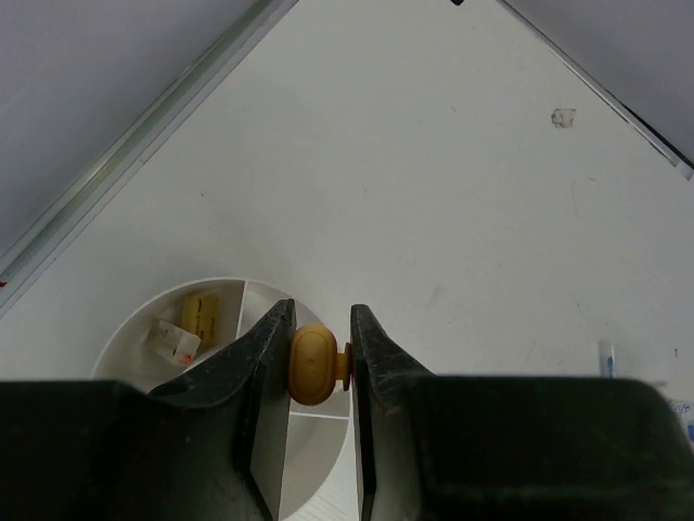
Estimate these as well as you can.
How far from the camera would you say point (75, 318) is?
I'd say 31.3 centimeters.
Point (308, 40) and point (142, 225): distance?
Approximately 21.7 centimeters.
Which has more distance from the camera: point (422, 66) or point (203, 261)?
Point (422, 66), I'd say.
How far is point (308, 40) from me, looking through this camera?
Approximately 37.8 centimeters.
